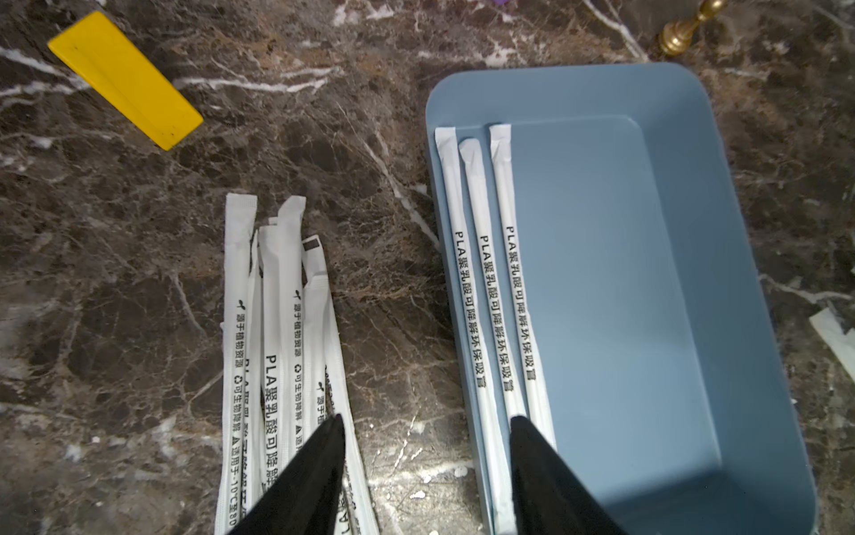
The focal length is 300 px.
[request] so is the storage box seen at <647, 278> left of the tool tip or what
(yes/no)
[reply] no
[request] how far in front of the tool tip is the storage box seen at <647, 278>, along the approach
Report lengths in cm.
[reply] roughly 12.0 centimetres
